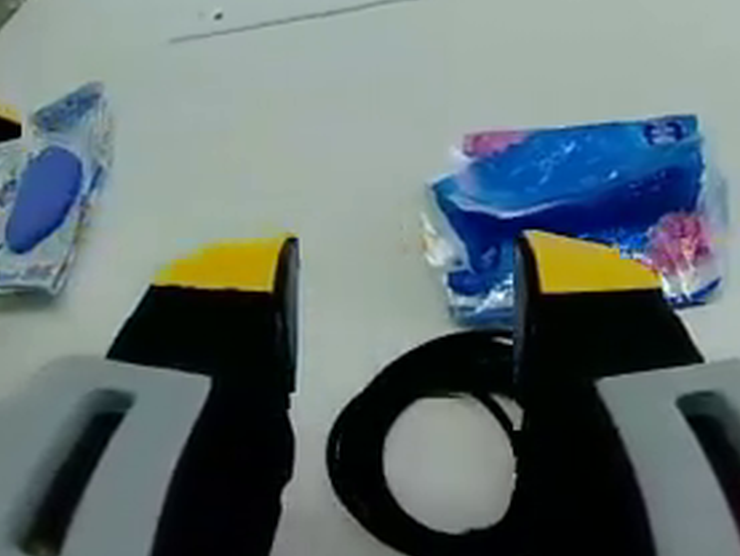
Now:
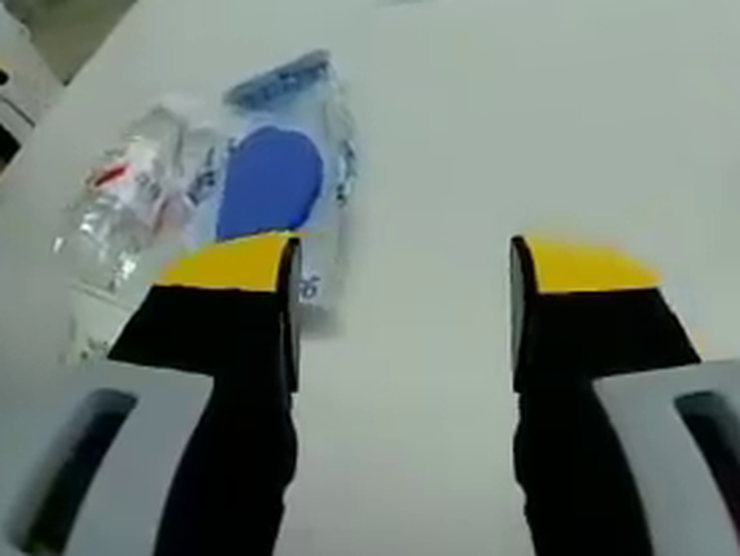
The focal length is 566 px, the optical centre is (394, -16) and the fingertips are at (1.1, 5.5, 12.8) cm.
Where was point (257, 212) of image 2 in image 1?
[32, 217]
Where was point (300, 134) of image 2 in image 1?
[71, 154]
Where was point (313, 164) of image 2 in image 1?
[74, 179]
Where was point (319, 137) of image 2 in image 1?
[84, 157]
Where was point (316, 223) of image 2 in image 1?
[65, 228]
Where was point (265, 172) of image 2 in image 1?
[44, 183]
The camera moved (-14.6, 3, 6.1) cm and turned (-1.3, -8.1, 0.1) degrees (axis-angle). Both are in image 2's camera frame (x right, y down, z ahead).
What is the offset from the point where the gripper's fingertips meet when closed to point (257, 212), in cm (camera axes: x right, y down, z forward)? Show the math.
Same point in image 1: (32, 217)
Lens distortion: too large to triangulate
Depth by eye ≈ 33.3 cm
Right of the camera ≈ -8.7 cm
Down from the camera ≈ 14.6 cm
Offset = (right, down, depth) - fingertips = (-8.7, 14.6, 33.3) - (1.1, 5.5, 12.8) = (-9.8, 9.1, 20.5) cm
Between the fingers? no
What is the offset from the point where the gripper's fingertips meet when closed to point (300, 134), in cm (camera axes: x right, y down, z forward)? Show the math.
Same point in image 1: (71, 154)
Lens distortion: too large to triangulate
Depth by eye ≈ 38.0 cm
Right of the camera ≈ -6.5 cm
Down from the camera ≈ 10.5 cm
Offset = (right, down, depth) - fingertips = (-6.5, 10.5, 38.0) - (1.1, 5.5, 12.8) = (-7.6, 5.0, 25.2) cm
Between the fingers? no
